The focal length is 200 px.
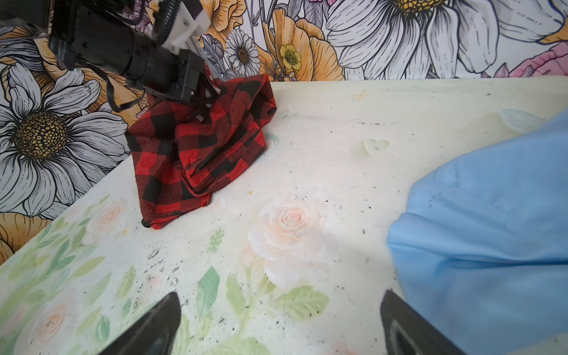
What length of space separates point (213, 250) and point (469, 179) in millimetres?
287

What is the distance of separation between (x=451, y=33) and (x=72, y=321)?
0.68 meters

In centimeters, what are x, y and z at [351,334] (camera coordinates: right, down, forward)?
(5.8, 12.7, 17.0)

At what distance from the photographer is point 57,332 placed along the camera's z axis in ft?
0.85

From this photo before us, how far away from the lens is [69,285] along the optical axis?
30.8cm

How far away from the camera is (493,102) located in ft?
0.93

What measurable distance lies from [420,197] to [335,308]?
0.14 meters

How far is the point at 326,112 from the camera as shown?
38.7 centimetres

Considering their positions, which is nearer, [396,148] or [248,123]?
[396,148]

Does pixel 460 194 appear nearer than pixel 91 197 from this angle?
Yes

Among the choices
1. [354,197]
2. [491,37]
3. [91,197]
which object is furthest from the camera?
[91,197]

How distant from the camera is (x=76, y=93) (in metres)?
0.49

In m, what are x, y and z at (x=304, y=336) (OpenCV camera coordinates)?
(0.018, 0.136, 0.179)

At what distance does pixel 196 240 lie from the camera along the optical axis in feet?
0.94

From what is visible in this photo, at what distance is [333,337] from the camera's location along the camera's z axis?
17.3cm

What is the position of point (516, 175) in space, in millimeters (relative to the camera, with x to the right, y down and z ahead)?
(175, -1, 156)

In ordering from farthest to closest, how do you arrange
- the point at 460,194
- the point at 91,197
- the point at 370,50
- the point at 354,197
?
1. the point at 91,197
2. the point at 370,50
3. the point at 354,197
4. the point at 460,194

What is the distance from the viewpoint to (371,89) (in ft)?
1.28

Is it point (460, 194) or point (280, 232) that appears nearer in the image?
point (460, 194)

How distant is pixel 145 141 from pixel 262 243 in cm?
25.7

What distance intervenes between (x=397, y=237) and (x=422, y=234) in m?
0.02

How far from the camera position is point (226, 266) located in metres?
0.25

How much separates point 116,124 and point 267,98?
461 millimetres
